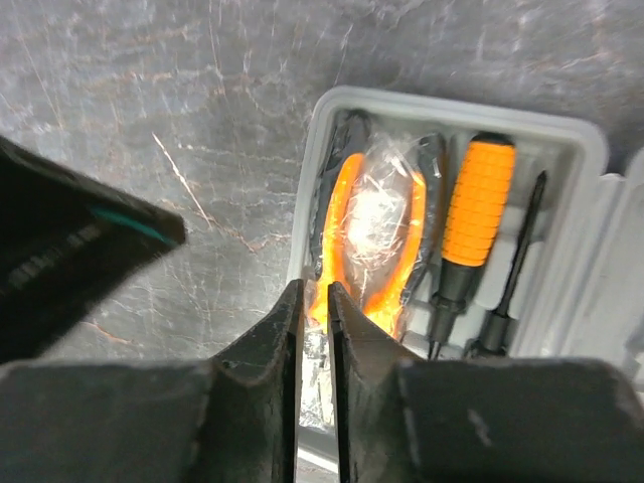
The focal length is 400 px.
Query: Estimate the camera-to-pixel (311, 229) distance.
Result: That's 19.3 centimetres.
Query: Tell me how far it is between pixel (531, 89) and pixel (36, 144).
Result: Around 30.7 centimetres, point to point.
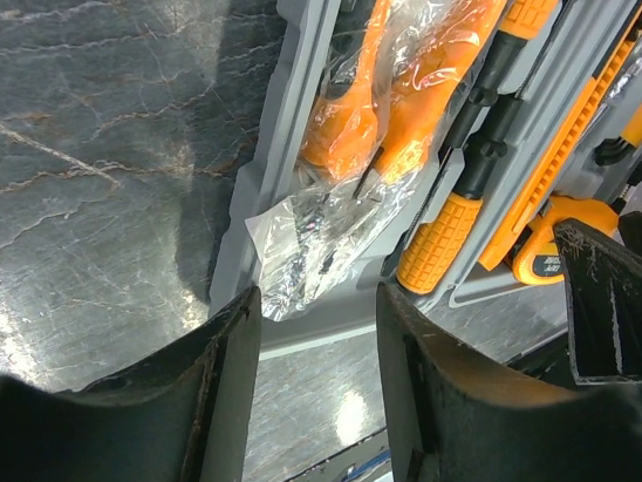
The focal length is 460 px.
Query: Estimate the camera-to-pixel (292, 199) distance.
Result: That's 13.0 centimetres.
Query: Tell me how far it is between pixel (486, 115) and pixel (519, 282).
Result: Around 13.5 centimetres, point to point.
